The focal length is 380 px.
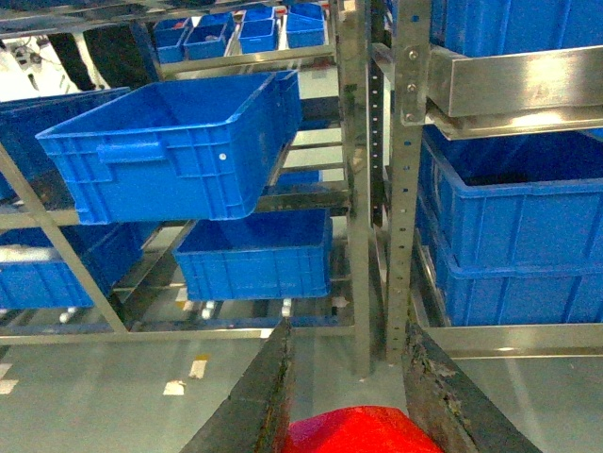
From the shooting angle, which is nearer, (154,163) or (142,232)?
(154,163)

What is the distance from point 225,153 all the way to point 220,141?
20 millimetres

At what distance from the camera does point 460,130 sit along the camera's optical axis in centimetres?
54.6

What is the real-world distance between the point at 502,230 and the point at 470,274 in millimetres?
101

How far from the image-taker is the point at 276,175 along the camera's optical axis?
83.1 centimetres

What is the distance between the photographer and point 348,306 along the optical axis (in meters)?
1.343

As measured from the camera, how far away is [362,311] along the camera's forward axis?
92.3 cm

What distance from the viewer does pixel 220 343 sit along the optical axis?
1306 mm

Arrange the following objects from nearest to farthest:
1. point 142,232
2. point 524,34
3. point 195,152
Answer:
point 524,34, point 195,152, point 142,232

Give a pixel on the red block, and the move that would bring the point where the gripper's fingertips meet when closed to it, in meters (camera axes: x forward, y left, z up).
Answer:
(363, 430), offset (-0.020, -0.003, -0.019)

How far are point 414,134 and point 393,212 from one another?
170 millimetres

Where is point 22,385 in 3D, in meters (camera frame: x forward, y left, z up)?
(1.267, 0.948, -0.501)

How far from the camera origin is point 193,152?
0.568 metres

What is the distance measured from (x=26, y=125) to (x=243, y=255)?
60.3cm

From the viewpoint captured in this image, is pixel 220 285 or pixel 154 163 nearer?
pixel 154 163

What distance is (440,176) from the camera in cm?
79.4

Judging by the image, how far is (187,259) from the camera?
3.370ft

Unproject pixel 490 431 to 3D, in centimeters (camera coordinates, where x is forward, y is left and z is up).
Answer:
(6.5, -3.2, -3.4)
